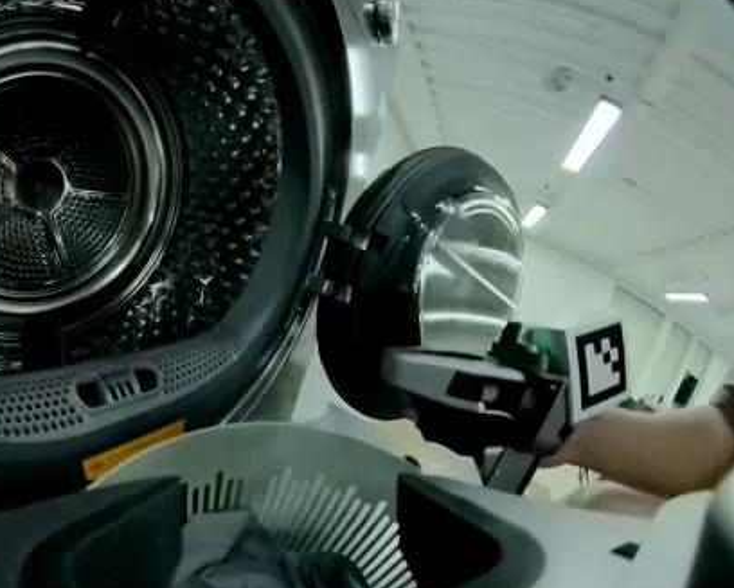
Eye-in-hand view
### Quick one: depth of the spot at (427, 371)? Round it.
Roughly 19 cm

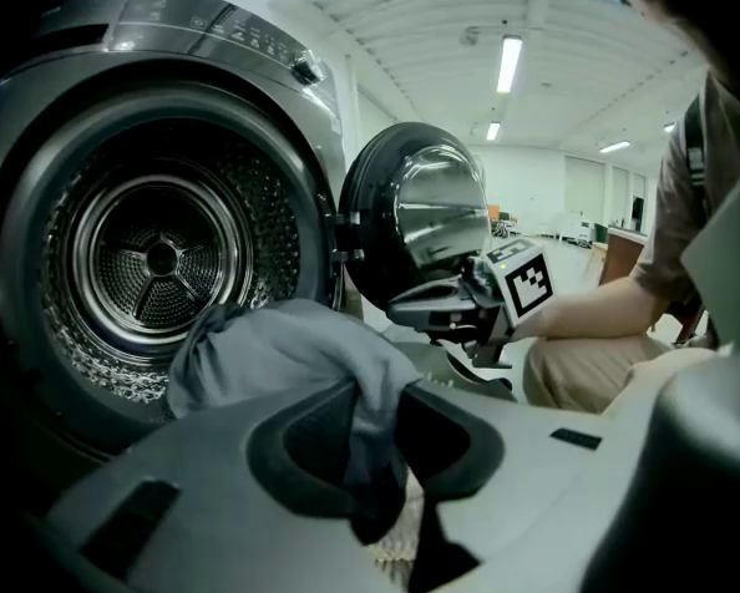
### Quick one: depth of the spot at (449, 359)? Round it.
Roughly 30 cm

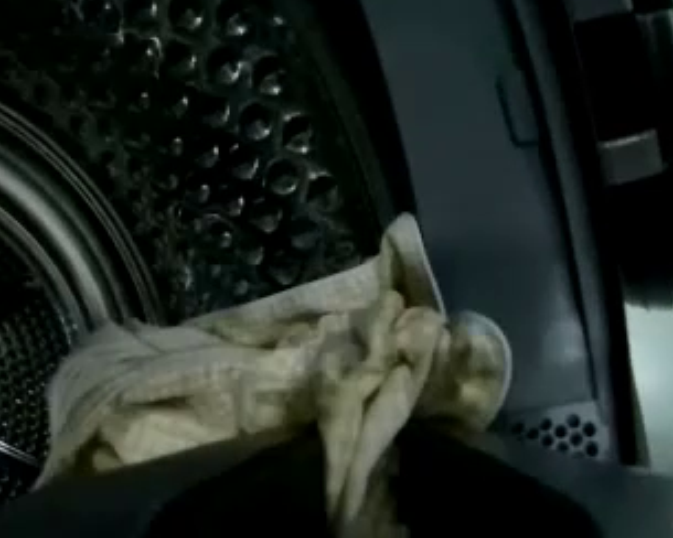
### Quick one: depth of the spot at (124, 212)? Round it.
Roughly 36 cm

